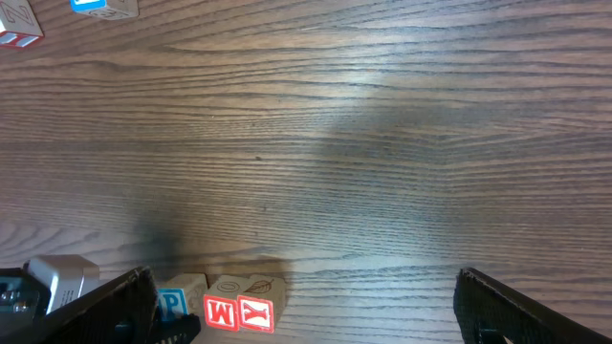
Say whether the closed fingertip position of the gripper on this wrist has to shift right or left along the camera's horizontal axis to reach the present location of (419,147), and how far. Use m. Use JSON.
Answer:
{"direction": "right", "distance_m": 0.077}

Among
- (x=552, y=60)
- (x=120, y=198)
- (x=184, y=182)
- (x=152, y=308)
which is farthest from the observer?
(x=120, y=198)

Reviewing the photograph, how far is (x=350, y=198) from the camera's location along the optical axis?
0.747 ft

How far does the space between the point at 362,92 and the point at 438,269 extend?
138 millimetres

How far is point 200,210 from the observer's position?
267mm

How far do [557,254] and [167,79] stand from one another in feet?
0.993

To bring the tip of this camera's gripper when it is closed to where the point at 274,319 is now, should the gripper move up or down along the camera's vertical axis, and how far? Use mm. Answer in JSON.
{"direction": "down", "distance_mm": 82}

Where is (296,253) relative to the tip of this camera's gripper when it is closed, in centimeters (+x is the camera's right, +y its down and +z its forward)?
(-0.5, 3.3, 15.7)

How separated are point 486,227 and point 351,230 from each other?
0.299ft

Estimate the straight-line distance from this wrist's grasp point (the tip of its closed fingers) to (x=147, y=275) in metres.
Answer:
0.046

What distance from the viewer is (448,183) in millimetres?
207

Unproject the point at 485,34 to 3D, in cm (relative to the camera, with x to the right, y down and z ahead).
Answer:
(10.7, -8.0, 18.0)

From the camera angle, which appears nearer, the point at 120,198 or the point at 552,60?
the point at 552,60

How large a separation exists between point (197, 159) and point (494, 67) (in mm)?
219

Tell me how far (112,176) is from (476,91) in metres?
0.302

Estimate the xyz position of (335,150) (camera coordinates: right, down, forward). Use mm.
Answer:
(23, -14, 222)

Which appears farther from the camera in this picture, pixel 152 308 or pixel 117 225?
pixel 117 225

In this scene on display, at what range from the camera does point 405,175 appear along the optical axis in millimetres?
213

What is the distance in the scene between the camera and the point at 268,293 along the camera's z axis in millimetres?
243

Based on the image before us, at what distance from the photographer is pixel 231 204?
0.257 meters

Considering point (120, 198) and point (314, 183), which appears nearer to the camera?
point (314, 183)

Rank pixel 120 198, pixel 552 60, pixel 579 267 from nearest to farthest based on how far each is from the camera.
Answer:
1. pixel 552 60
2. pixel 579 267
3. pixel 120 198

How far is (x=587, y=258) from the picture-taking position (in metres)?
0.195

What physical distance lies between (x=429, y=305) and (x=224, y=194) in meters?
0.182

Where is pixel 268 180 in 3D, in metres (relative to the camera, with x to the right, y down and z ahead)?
(-0.027, 0.007, 0.242)

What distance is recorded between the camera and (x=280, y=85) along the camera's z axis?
220mm

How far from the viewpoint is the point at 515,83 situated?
0.597 feet
